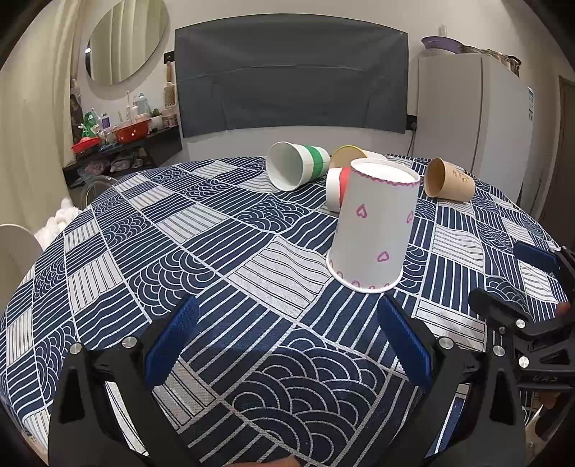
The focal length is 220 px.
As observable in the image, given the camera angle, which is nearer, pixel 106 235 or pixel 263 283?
pixel 263 283

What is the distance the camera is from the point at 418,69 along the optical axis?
2.547 ft

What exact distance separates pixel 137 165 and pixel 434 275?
3.382 feet

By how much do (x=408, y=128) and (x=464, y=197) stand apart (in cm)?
91.9

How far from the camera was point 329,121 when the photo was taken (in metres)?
0.952

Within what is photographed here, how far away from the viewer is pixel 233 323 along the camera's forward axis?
0.473 feet

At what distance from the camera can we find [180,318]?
85mm

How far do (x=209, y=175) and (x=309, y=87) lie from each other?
76.2 centimetres

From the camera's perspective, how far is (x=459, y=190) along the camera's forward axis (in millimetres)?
281

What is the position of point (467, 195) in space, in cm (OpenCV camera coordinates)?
(31.4, -6.7, 28.4)

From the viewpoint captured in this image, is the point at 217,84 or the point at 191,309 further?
the point at 217,84

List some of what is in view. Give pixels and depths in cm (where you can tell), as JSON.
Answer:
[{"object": "fridge", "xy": [474, 119]}, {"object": "cluttered shelf", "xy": [122, 140], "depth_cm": 64.1}]

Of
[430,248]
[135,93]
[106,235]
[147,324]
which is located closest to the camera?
[147,324]

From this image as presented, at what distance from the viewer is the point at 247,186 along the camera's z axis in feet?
1.127

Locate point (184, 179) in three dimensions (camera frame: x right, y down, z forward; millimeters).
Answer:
(-201, -107, 393)

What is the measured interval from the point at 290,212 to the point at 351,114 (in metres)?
0.916

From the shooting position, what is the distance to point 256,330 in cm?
14.0

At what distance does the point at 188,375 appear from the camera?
0.353 ft
